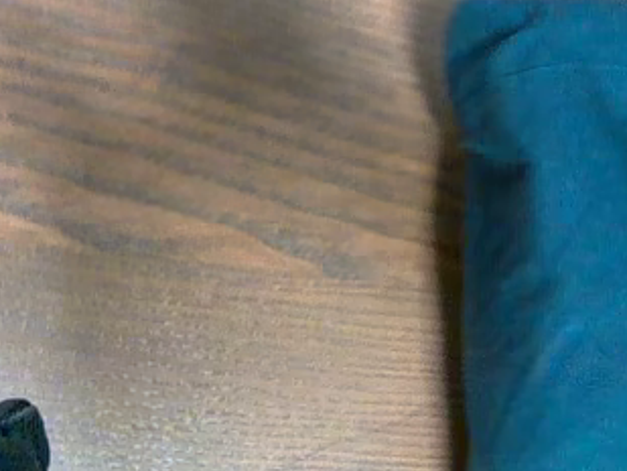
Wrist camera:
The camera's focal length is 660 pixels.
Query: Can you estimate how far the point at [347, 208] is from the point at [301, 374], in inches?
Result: 2.7
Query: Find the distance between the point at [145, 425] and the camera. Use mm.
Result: 234
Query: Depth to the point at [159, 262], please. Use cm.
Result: 24.5
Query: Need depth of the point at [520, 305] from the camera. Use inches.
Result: 10.3
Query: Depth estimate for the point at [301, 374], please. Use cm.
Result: 25.2
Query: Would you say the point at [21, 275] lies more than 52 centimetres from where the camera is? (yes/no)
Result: no
